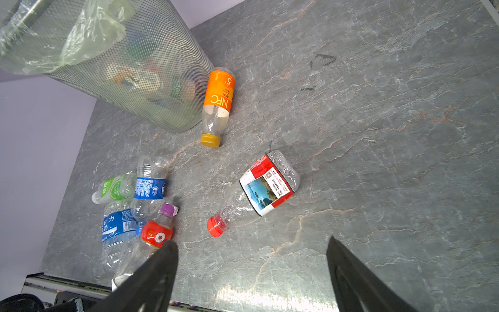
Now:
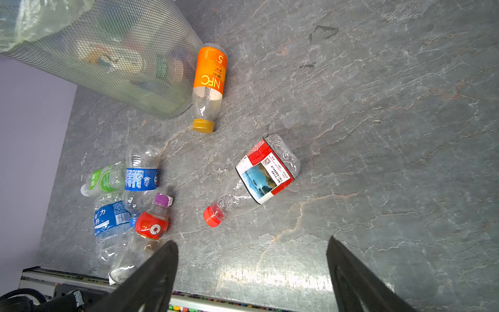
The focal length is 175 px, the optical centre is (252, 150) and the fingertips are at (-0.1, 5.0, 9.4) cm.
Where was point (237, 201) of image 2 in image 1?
[239, 212]
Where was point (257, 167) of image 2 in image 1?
[259, 180]
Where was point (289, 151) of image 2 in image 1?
[289, 166]
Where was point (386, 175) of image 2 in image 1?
[382, 192]
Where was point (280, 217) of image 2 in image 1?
[280, 230]
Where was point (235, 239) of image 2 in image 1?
[236, 251]
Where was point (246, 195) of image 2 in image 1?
[248, 207]
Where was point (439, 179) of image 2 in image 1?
[431, 197]
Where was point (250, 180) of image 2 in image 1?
[252, 192]
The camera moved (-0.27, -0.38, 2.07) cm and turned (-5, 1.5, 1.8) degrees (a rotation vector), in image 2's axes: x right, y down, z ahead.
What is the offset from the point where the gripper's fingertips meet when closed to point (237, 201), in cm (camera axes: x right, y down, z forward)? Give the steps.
Same point in image 1: (239, 212)
Lens distortion: small
Without the rotation = (239, 212) rotated by (5, -1.5, -1.8) degrees = (236, 196)
Disparity in y = 196 - 201 = -5 px, too small to triangulate
Estimated depth ≈ 28.2 cm
Right of the camera ≈ -2.4 cm
Down from the camera ≈ 7.7 cm
Offset = (right, down, depth) - fingertips = (-2.4, 7.7, 28.2) - (-0.1, 5.0, 9.4) = (-2.3, 2.7, 18.8) cm
Between the fingers? no
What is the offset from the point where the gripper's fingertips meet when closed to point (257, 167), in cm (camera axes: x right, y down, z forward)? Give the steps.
Same point in image 1: (259, 180)
Lens distortion: small
Without the rotation = (259, 180) rotated by (5, -1.5, -1.8) degrees = (255, 164)
Disparity in y = 164 - 167 = -3 px, too small to triangulate
Estimated depth ≈ 26.7 cm
Right of the camera ≈ 0.8 cm
Down from the camera ≈ 2.4 cm
Offset = (right, down, depth) - fingertips = (0.8, 2.4, 26.7) - (-0.1, 5.0, 9.4) = (0.9, -2.6, 17.3) cm
Between the fingers? no
